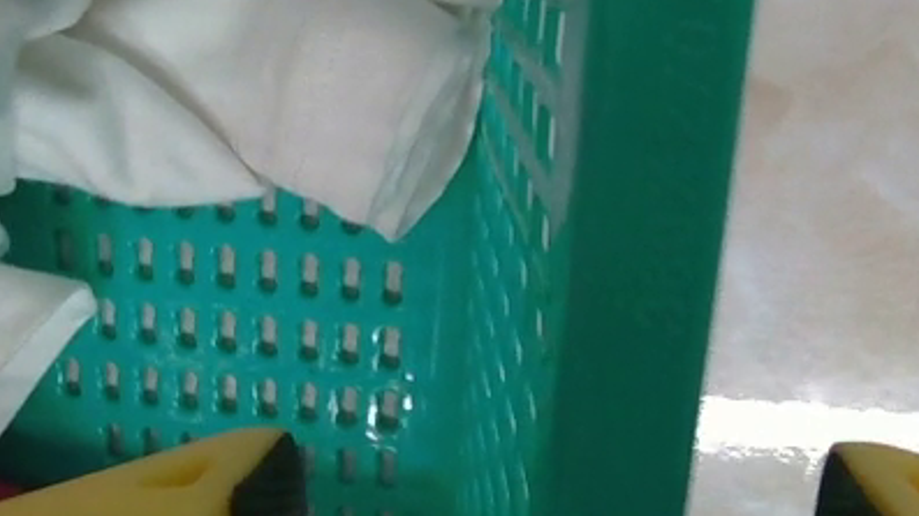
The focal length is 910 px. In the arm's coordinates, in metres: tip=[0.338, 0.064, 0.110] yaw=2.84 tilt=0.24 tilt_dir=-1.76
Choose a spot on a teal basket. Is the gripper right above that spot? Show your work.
Teal basket: pixel (640, 49)
Spot straight below the gripper: (562, 481)
Gap right in the image ≈ 0.006 m
Gap up in the image ≈ 0.046 m
Image right, in the arm's axes = (cos(yaw), sin(yaw)) = (cos(2.84), sin(2.84)) = (-0.955, 0.297)
Image up, in the arm's axes = (-sin(yaw), cos(yaw)) = (-0.297, -0.955)
Move = gap right * image right + gap up * image up = 0.006 * (-0.955, 0.297) + 0.046 * (-0.297, -0.955) = (-0.019, -0.042) m
Goal = tip + move = (0.338, 0.064) + (-0.019, -0.042) = (0.319, 0.022) m
Distance to move = sqrt((-0.019)^2 + (-0.042)^2) = 0.046 m
Lined up (within 0.02 m)? 0.046 >= 0.02, so no
